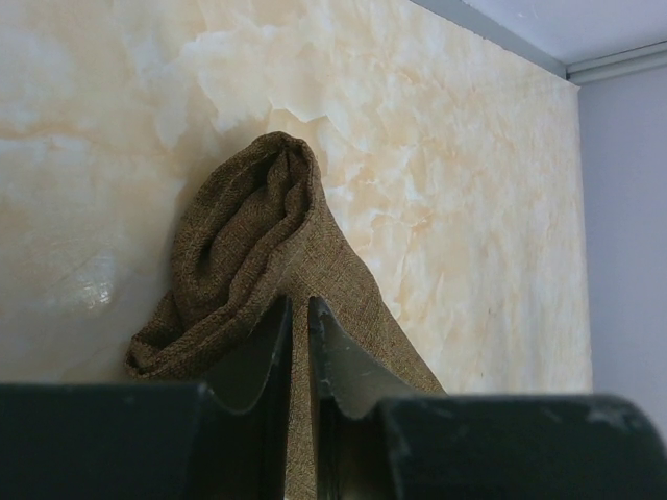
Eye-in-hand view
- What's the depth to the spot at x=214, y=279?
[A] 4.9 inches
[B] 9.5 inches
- [A] 4.9 inches
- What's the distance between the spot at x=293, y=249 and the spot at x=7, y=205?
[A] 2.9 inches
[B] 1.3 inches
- [A] 2.9 inches
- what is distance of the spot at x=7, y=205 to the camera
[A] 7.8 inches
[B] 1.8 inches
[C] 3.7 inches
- [C] 3.7 inches
